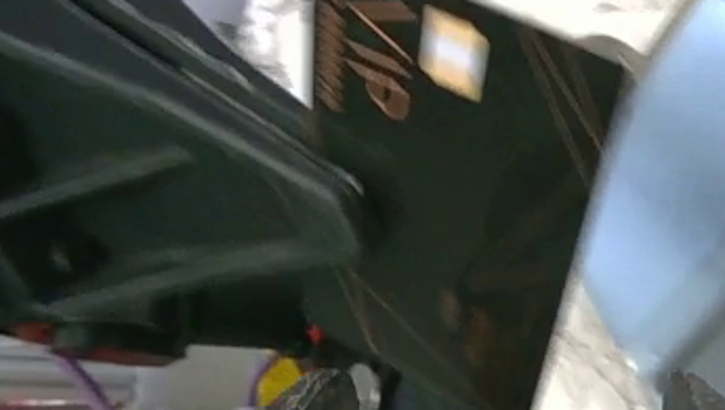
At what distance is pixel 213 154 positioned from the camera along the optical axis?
0.170 m

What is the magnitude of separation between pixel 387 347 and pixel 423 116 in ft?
0.181

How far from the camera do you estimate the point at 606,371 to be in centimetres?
28.2

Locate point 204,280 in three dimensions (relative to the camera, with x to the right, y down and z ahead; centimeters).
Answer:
(-3.0, 1.5, 18.8)

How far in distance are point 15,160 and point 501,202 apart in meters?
0.102

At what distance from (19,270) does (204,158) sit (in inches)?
2.02

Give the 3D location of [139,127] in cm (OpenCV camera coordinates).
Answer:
(-3.9, -1.4, 17.6)

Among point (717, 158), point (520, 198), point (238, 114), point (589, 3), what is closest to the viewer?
point (520, 198)

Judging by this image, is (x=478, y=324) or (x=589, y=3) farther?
(x=589, y=3)

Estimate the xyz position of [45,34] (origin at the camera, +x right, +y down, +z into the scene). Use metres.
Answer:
(-0.053, -0.029, 0.172)

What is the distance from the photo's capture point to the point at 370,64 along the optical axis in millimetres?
148

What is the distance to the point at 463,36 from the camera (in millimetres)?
134

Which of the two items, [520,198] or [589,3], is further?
[589,3]

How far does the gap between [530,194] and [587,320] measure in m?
0.166

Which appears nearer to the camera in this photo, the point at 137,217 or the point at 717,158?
the point at 137,217

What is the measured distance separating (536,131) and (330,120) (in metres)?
0.040

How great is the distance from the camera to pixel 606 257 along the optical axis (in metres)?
0.280

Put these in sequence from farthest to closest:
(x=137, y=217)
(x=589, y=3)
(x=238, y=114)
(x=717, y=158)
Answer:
(x=589, y=3), (x=717, y=158), (x=137, y=217), (x=238, y=114)

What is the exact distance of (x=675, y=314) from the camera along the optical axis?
0.246 metres

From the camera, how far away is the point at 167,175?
0.594 ft

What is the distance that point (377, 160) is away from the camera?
6.22 inches

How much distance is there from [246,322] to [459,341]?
278mm

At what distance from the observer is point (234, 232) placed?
179 millimetres
